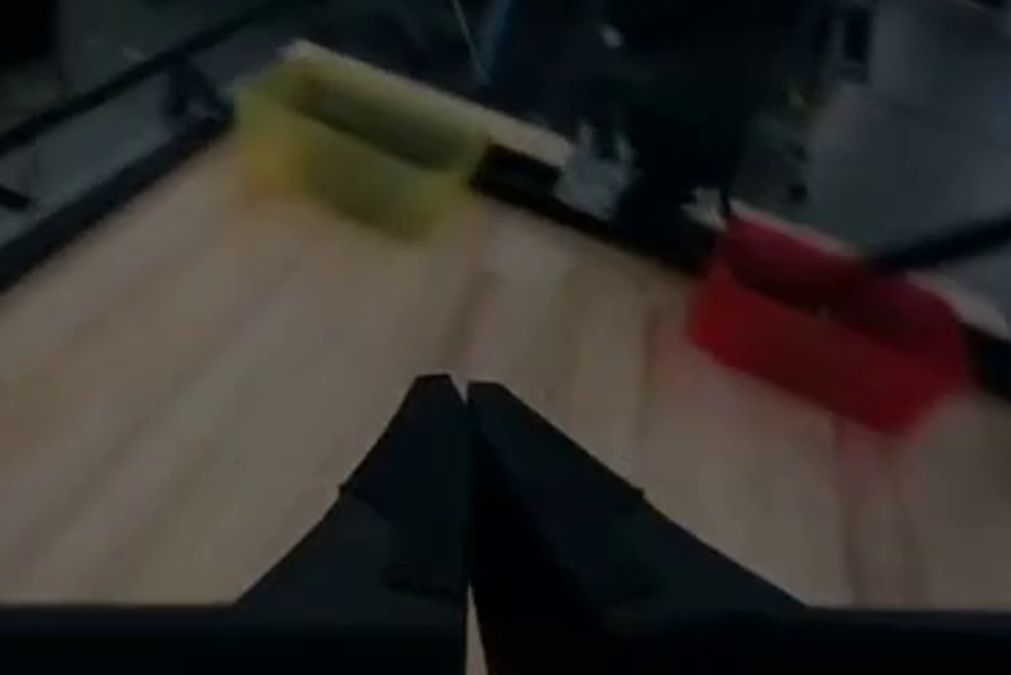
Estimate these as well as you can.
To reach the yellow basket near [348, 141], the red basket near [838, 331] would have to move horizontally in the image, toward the left.
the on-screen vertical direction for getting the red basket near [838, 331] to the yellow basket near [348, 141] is up
